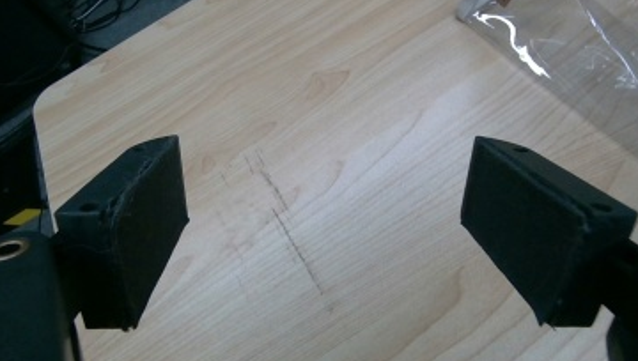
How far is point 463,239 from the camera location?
22.0 centimetres

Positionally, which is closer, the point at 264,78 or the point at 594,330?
the point at 594,330

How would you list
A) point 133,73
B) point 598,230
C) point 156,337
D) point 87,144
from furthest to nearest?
point 133,73
point 87,144
point 156,337
point 598,230

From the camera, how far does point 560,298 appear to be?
0.075 meters

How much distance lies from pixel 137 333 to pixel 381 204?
6.82 inches

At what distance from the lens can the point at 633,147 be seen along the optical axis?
22.2 centimetres

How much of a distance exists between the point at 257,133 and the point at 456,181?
0.464 feet

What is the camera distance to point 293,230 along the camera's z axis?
9.62 inches

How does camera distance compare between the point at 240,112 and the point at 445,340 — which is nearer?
the point at 445,340

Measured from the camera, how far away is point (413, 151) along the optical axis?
0.250m

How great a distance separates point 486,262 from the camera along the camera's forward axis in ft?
0.696

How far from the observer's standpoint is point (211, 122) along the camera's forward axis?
298mm

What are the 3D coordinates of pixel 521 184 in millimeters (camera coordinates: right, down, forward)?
(43, 1, 84)

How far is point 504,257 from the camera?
0.091 meters

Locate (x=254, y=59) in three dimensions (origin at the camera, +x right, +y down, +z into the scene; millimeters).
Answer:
(-54, -102, 318)

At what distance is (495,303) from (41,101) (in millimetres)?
418

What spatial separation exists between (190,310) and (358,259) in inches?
4.29

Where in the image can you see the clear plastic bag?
(608, 41)
